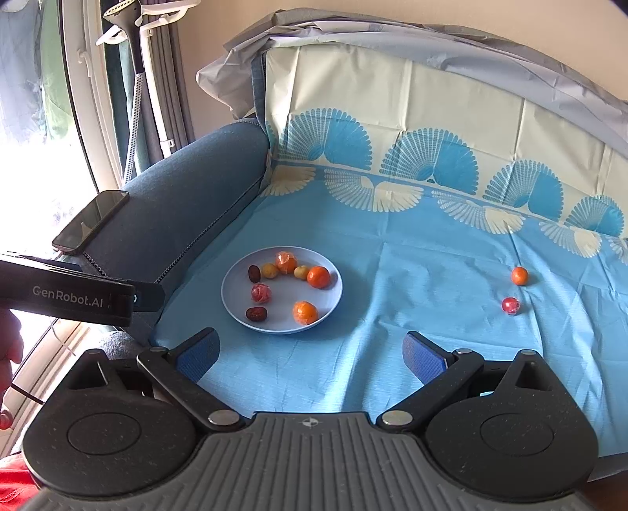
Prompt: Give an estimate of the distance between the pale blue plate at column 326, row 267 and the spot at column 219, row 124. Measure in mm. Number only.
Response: 878

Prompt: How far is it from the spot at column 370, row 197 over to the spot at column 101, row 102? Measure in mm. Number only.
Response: 1065

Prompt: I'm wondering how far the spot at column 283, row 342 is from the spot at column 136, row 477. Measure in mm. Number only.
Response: 386

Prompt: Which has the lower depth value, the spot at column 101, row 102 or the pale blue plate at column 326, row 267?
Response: pale blue plate at column 326, row 267

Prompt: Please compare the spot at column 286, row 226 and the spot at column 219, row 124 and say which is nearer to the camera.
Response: spot at column 286, row 226

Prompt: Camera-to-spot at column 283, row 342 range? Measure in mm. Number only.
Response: 411

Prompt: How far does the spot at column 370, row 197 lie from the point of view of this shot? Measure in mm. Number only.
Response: 715

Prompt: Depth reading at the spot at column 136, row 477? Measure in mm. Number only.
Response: 33

